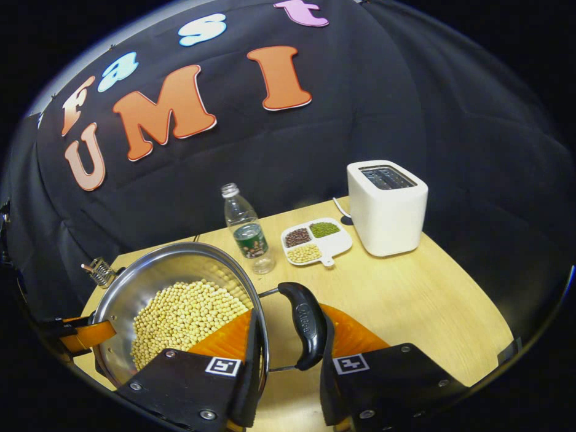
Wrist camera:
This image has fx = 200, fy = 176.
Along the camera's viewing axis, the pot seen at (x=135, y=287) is 7.9 inches out.
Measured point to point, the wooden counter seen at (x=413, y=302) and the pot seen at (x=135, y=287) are 17.1 inches apart.
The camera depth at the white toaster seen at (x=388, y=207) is 11.6 inches.
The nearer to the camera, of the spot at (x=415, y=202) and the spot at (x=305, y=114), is the spot at (x=415, y=202).
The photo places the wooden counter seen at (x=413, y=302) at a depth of 9.9 inches.
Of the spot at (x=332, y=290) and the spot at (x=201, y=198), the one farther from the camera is the spot at (x=201, y=198).
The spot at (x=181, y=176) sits 22.8 inches from the camera.
